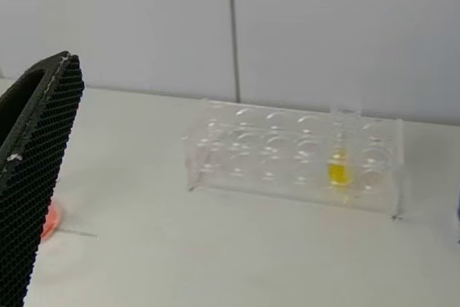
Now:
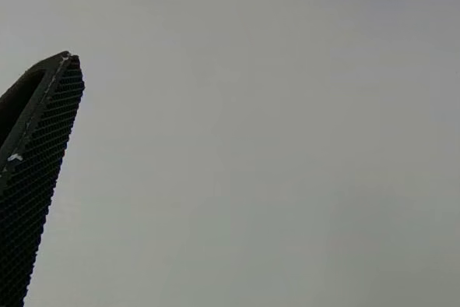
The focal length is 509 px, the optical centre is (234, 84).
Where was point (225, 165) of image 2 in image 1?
out of view
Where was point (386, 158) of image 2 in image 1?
out of view
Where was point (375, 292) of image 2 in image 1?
out of view
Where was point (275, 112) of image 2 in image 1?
out of view
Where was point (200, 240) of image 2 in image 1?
out of view
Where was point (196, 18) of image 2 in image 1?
out of view
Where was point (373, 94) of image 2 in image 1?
out of view
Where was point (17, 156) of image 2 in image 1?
on the gripper
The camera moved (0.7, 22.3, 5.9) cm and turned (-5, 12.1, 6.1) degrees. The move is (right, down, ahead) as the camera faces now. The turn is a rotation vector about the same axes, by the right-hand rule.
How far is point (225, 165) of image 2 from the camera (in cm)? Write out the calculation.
In image 1: out of view, so can't triangulate
Depth by eye ≈ 29.0 cm
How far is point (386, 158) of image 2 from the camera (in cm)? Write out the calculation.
In image 1: out of view, so can't triangulate
Depth by eye ≈ 29.3 cm
